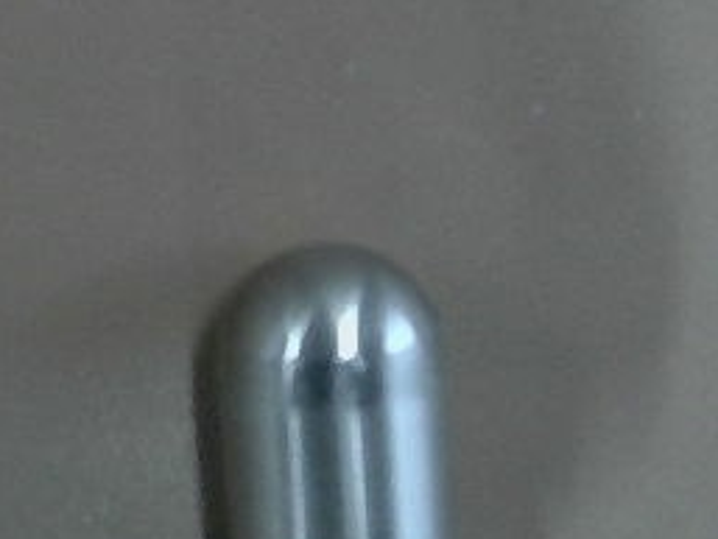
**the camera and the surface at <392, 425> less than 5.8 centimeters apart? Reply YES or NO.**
NO

